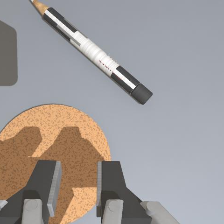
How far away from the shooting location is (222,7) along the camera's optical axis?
229 mm

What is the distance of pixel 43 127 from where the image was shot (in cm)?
16.8

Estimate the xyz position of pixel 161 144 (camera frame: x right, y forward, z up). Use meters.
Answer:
(0.042, 0.180, -0.027)

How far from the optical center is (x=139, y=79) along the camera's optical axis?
0.194 meters

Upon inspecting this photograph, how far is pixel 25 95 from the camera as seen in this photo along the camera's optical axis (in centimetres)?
17.8

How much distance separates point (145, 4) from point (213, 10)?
7.3 cm

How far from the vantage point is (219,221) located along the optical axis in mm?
168

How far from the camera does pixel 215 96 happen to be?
7.80 inches

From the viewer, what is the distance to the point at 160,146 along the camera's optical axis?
0.179 meters

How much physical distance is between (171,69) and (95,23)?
8.6cm

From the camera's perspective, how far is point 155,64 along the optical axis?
0.658 ft

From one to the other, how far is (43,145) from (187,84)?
138 mm

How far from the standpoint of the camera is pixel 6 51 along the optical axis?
0.614 ft

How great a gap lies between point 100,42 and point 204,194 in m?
0.159

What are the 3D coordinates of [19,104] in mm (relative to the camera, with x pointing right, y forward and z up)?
(-77, 175, 6)

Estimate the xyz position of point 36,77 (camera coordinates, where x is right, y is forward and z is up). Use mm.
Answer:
(-67, 183, 30)
